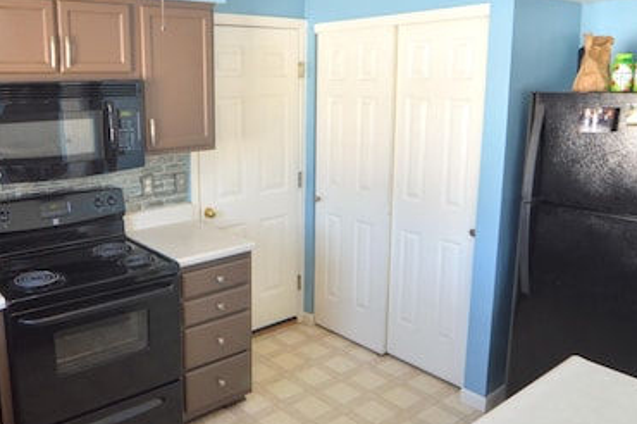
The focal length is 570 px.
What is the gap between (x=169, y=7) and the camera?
250 cm

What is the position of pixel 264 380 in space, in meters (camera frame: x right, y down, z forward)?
(-0.31, 0.93, 3.18)

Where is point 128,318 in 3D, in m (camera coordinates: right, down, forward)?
(-0.79, 0.44, 2.29)

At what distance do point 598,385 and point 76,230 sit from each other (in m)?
2.11

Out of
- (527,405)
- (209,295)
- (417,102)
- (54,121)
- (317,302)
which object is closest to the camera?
(527,405)

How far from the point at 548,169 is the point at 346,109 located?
1.20 metres

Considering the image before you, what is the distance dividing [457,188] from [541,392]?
5.50ft

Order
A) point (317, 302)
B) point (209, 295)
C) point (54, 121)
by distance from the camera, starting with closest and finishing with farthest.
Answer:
1. point (54, 121)
2. point (209, 295)
3. point (317, 302)

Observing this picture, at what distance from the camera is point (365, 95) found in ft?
10.8

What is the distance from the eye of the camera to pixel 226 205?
3340 millimetres

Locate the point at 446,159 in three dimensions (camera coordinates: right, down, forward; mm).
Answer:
(646, -278, 3049)

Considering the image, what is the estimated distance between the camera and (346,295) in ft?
12.0

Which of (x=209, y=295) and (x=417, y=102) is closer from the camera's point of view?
(x=209, y=295)

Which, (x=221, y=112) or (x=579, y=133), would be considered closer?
(x=579, y=133)

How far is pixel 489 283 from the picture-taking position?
116 inches

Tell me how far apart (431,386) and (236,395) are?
1.08 metres

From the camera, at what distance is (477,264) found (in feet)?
9.83

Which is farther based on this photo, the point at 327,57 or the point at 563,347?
the point at 327,57

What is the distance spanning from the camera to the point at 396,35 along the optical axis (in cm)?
310

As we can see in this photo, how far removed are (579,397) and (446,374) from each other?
1.87m

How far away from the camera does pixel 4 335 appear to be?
1954 mm

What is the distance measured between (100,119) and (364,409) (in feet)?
6.32

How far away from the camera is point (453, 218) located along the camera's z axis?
308 cm
